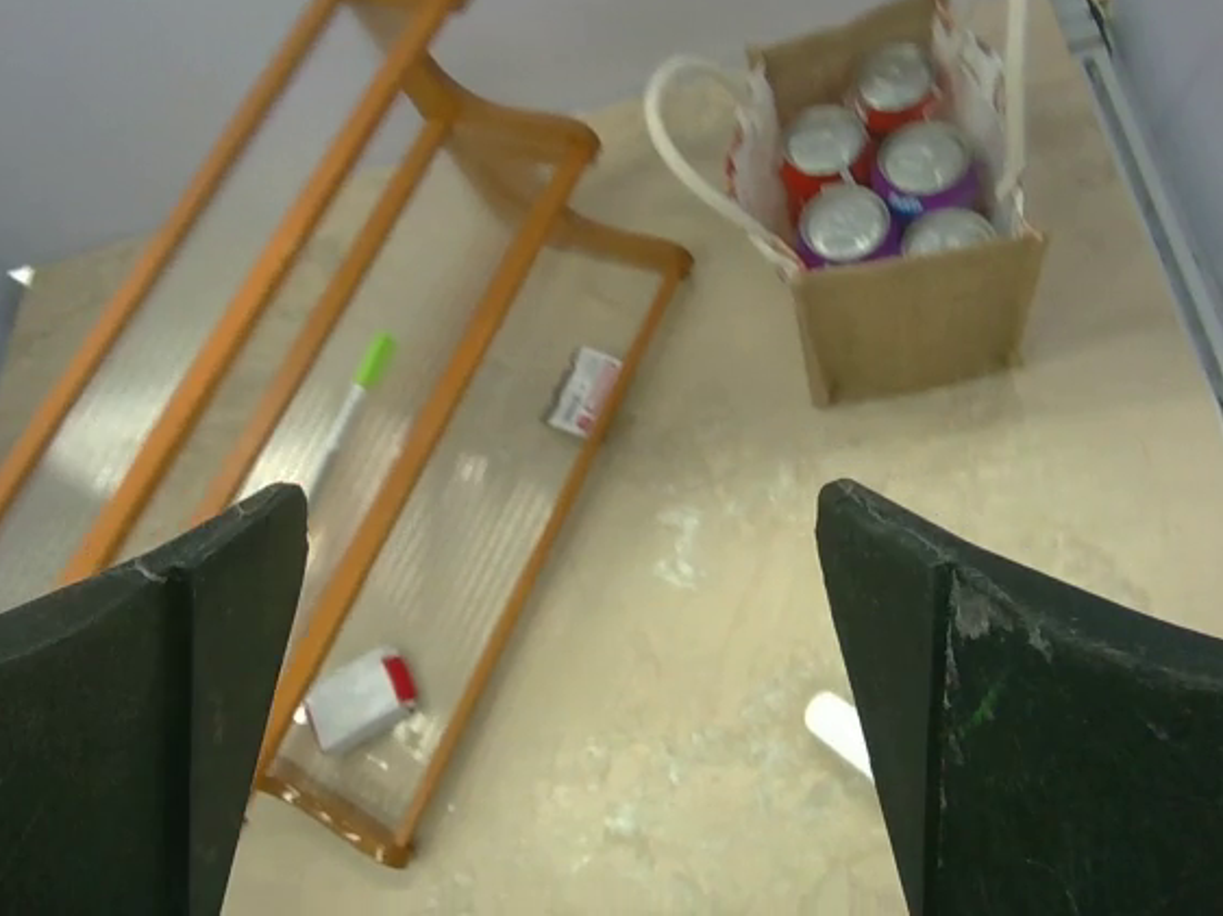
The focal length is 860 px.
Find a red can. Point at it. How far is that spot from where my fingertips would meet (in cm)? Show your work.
Where the fingertips would meet: pixel (560, 496), depth ≈ 15.0 cm
Red can: pixel (897, 88), depth ≈ 56.7 cm
Ahead = object depth - fingertip depth = 56.7 - 15.0 = 41.7 cm
Right of the fingertips ≈ 22.2 cm
Down from the fingertips ≈ -22.8 cm
Distance = sqrt(ahead^2 + right^2 + down^2) = sqrt(41.7^2 + 22.2^2 + (-22.8)^2) = 52.5 cm
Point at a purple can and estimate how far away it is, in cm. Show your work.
Position in the image: (928, 170)
Edges: (874, 179), (974, 159)
Span in the image = sqrt((974 - 874)^2 + (179 - 159)^2) = 102 px
Physical span ≈ 6.1 cm
Distance from the camera = focal length * physical span / span in the image = 860 * 6.1 / 102 = 51.4 cm
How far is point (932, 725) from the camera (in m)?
0.103
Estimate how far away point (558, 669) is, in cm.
60.4
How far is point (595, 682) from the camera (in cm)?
59.2
